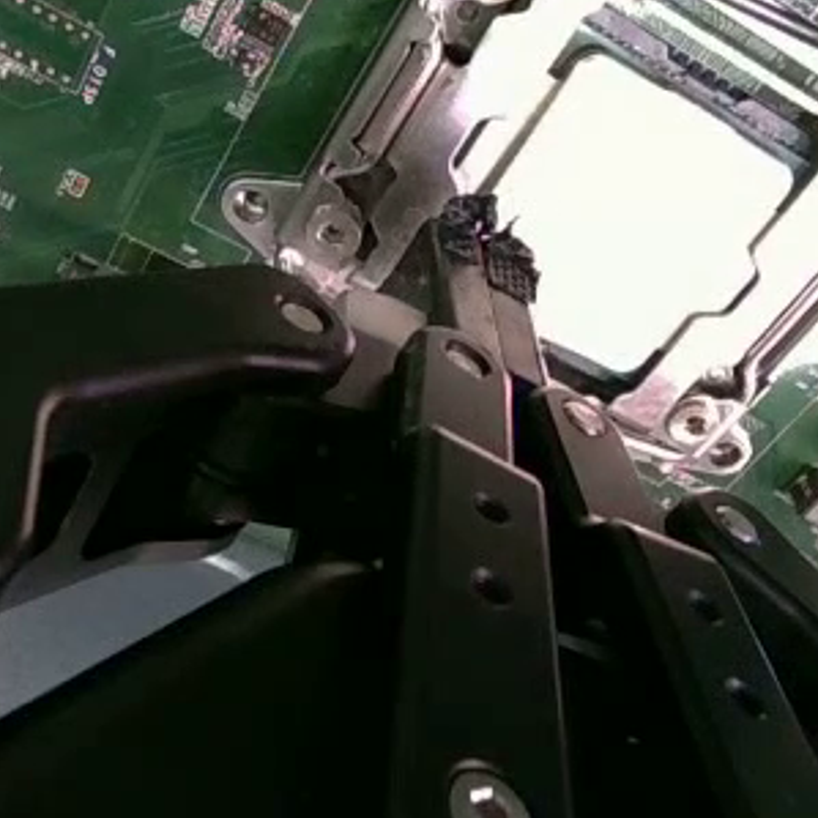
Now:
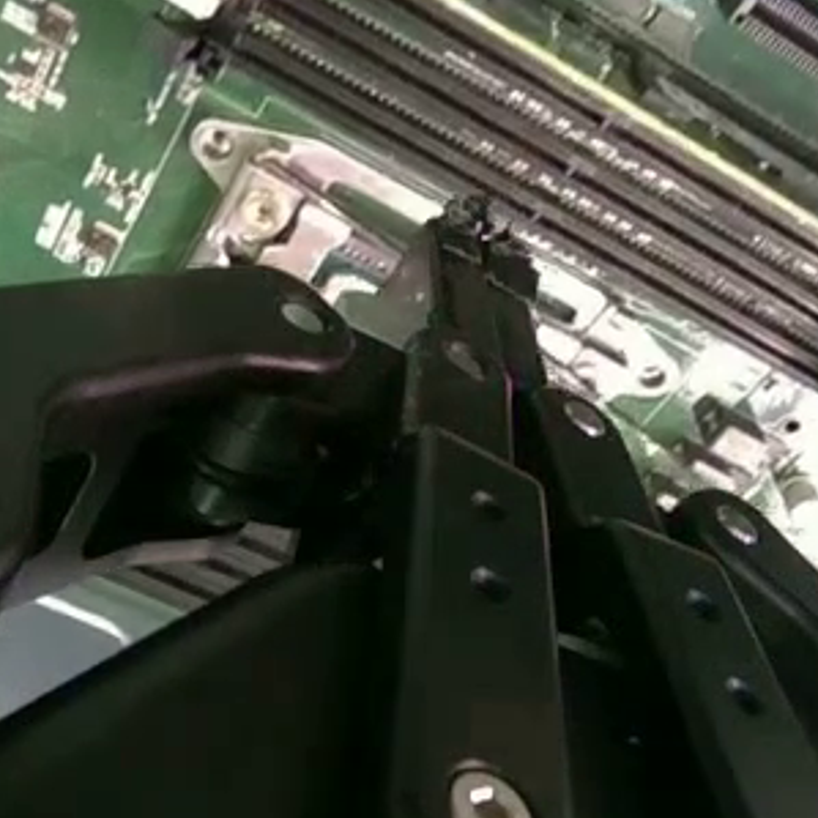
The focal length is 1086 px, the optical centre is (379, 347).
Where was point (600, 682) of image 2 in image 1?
on the gripper
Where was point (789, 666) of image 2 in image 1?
on the gripper
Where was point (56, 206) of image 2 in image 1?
out of view
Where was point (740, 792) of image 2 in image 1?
on the gripper
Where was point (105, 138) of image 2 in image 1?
out of view
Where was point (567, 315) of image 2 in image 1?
out of view
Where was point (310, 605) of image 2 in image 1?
on the gripper
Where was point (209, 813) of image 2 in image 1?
on the gripper
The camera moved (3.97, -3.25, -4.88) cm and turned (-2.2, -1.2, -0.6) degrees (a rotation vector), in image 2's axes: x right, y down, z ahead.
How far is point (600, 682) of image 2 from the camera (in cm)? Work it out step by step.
Same point in image 1: it moves with the camera, so can't triangulate
Depth: about 8.9 cm
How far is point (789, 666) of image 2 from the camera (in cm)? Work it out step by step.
Same point in image 1: it moves with the camera, so can't triangulate
Depth: about 10.4 cm
